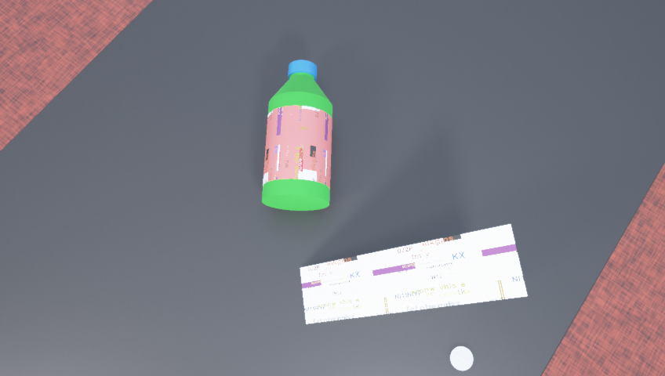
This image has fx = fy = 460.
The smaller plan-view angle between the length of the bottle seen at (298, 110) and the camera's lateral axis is 88 deg.
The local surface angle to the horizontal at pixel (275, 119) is 43 deg.
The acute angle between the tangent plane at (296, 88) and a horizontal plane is 34 deg.
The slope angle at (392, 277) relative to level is 36 deg.
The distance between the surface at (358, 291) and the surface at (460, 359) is 5 inches.
